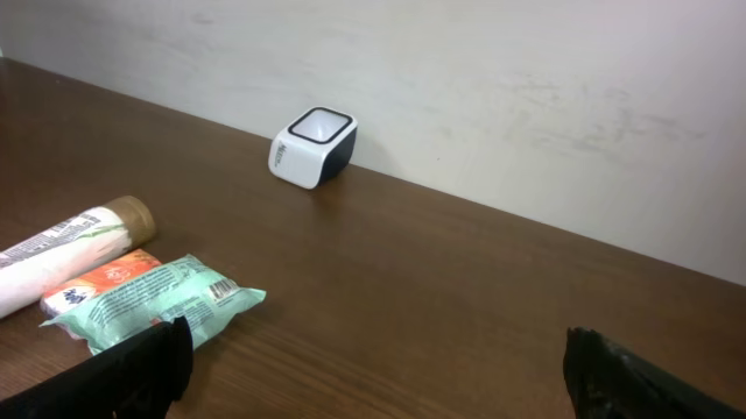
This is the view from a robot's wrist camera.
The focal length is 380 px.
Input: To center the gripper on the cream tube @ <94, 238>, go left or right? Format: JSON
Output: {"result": "left"}
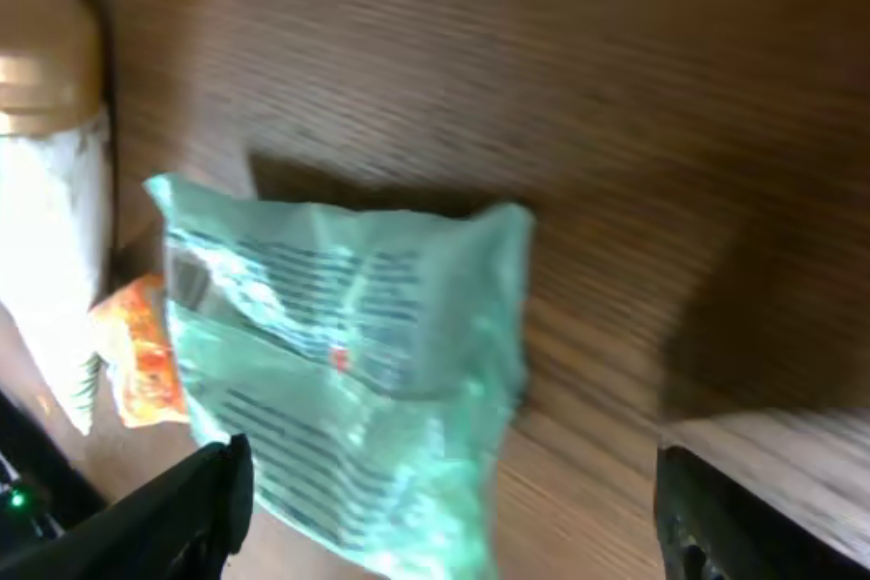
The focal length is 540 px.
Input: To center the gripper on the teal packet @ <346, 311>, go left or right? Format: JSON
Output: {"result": "left"}
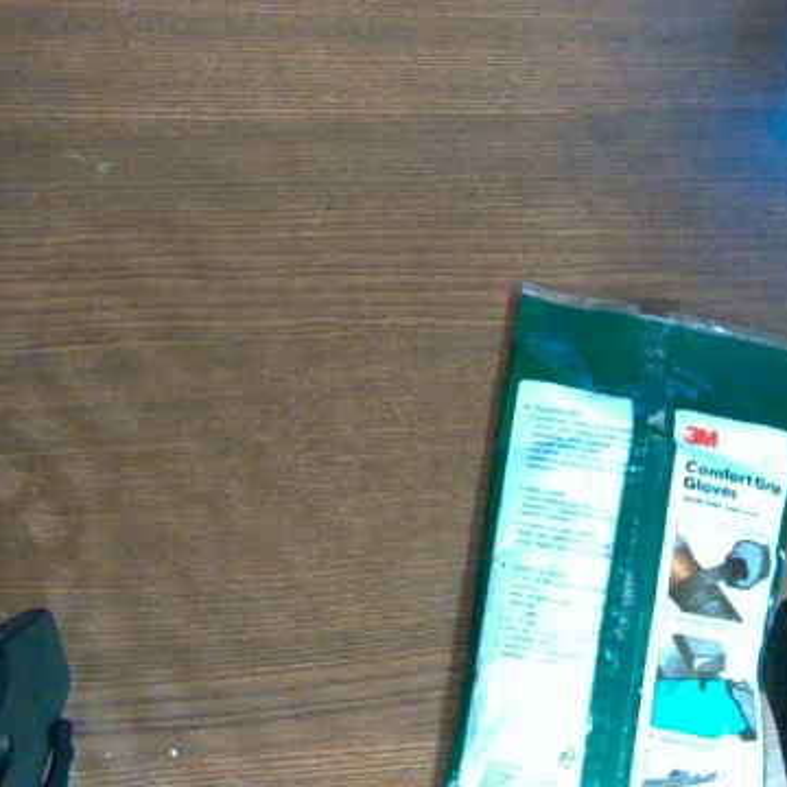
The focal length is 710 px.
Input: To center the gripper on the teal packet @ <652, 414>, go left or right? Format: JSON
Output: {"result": "right"}
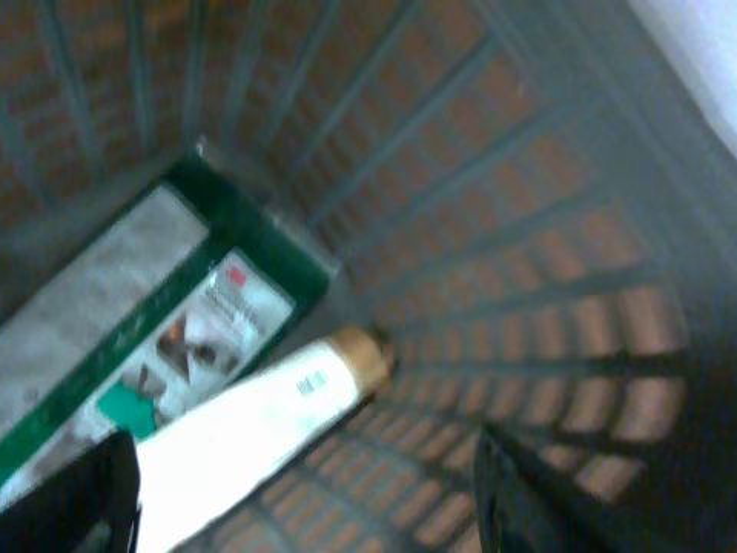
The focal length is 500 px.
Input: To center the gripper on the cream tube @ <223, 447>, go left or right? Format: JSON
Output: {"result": "left"}
